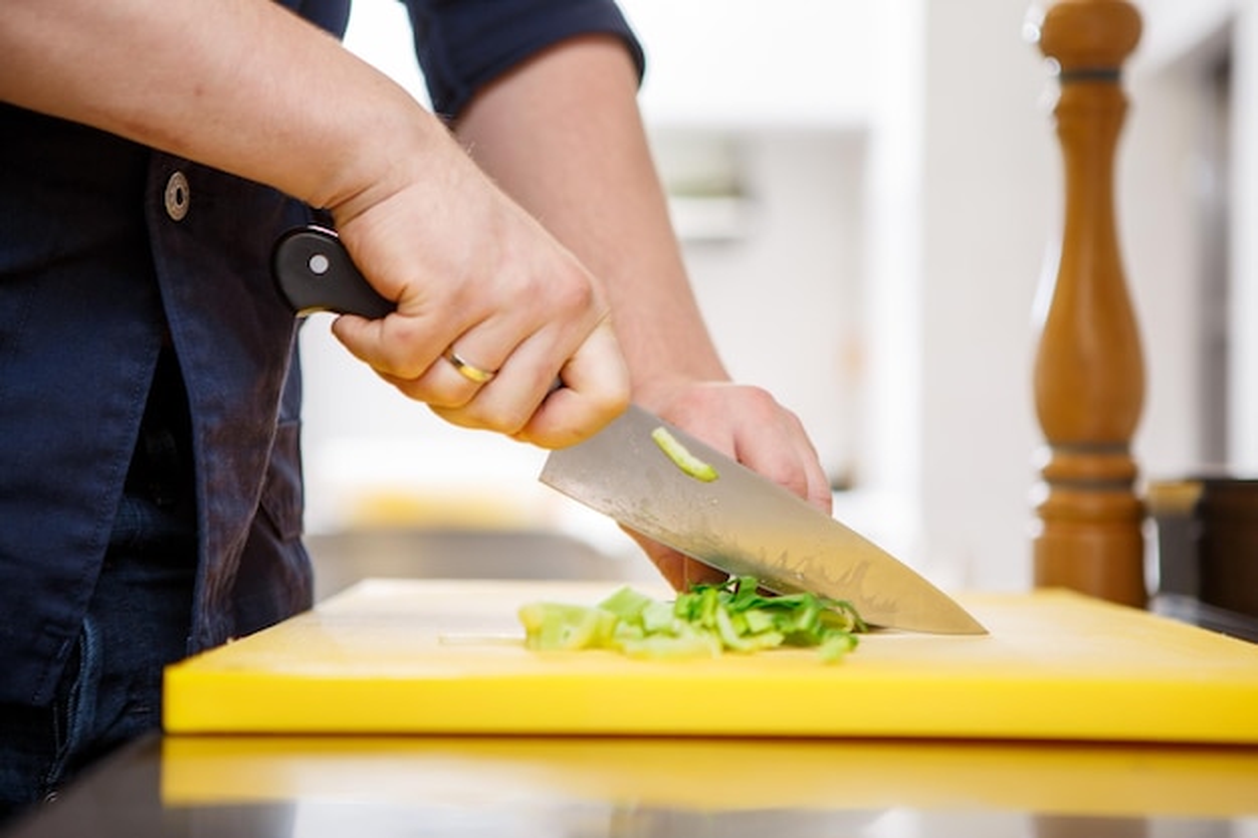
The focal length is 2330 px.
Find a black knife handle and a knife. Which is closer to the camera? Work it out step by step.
Black knife handle: at (322, 276), depth ~ 85.0 cm
Knife: at (676, 487), depth ~ 95.8 cm
Depths: 85.0 < 95.8
Closer: black knife handle
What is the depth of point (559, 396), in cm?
87.3
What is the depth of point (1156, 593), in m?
1.170
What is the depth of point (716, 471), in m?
0.951
